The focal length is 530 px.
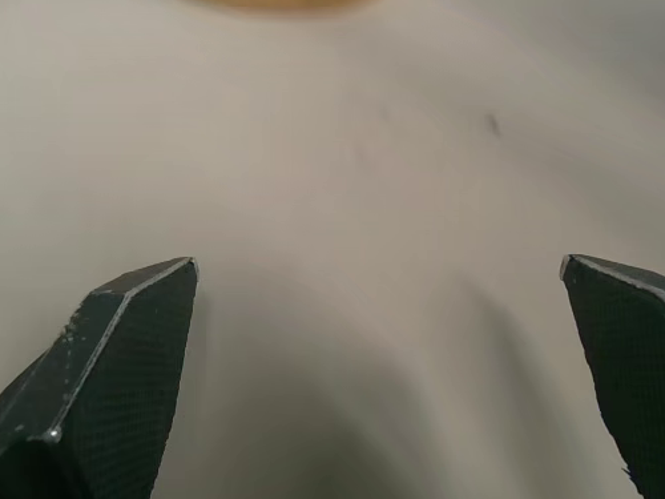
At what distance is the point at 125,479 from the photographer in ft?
0.23

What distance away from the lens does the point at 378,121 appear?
176 millimetres

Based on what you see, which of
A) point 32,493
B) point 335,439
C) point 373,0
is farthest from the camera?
point 373,0

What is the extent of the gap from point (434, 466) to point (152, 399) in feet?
0.19

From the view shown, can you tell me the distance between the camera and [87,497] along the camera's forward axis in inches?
2.42

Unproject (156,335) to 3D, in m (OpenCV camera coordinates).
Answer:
(-0.027, 0.013, 0.082)

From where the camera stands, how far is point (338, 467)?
10.2cm

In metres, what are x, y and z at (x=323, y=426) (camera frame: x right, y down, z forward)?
(-0.002, 0.036, 0.107)

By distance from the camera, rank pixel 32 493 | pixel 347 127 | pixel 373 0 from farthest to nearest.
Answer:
pixel 373 0 > pixel 347 127 > pixel 32 493

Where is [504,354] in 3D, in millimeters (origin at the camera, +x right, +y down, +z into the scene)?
(39, 24, 118)

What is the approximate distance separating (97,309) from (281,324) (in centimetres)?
5.3

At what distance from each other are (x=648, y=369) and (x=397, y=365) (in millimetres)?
53

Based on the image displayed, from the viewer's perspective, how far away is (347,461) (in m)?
0.10

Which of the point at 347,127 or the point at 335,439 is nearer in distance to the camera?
the point at 335,439

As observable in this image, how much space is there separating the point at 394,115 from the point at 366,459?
0.12 m

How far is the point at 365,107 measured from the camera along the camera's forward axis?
181mm

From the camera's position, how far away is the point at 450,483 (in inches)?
4.03

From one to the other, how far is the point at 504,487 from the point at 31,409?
84 millimetres

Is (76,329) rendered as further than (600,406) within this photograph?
No

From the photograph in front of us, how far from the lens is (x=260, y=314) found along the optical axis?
0.12 m

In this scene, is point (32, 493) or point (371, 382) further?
point (371, 382)

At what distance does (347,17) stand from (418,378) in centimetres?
16.6

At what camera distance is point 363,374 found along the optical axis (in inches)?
4.54
